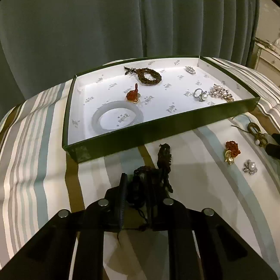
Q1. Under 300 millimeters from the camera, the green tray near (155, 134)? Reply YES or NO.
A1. YES.

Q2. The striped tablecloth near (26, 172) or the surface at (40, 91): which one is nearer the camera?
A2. The striped tablecloth near (26, 172).

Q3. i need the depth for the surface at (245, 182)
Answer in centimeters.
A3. 11 centimeters.

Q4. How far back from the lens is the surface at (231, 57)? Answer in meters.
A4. 0.80 meters.

